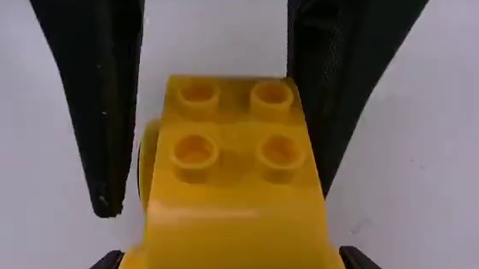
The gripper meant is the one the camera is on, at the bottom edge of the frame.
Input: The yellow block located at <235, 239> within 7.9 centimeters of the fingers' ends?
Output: yes
